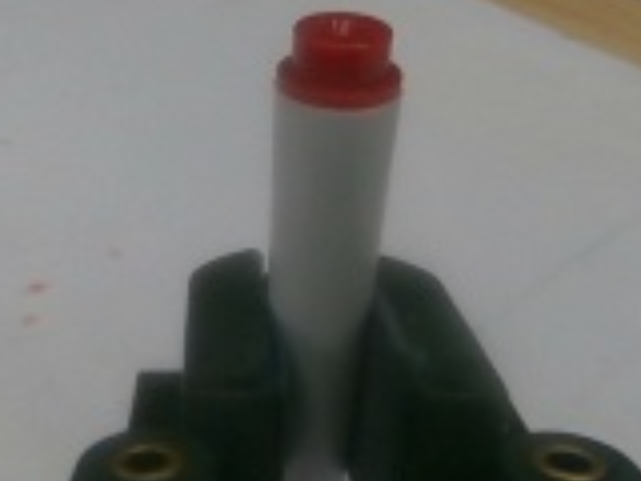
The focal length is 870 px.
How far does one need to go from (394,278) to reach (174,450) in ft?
0.11

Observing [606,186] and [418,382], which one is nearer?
[418,382]

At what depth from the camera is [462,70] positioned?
32.3 centimetres

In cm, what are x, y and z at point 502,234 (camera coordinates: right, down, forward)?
(5.1, -0.1, 25.2)

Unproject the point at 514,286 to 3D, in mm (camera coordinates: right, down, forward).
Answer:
(51, 13, 236)

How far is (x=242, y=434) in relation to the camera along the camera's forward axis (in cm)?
7.6

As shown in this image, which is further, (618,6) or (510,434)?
(618,6)

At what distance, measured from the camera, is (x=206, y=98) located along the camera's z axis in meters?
0.30

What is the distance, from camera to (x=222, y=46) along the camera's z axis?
1.075 ft

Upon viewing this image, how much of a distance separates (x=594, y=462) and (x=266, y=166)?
20.5 cm

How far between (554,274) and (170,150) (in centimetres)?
12.1

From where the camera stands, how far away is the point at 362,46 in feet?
0.25

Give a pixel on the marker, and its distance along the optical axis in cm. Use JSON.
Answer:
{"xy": [330, 206], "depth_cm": 8.2}

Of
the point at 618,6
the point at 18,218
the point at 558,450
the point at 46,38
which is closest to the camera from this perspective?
the point at 558,450

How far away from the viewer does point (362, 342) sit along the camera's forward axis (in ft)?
0.30

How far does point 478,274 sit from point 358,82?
16.7 centimetres

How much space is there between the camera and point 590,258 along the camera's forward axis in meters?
0.25

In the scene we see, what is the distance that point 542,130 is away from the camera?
0.30 meters
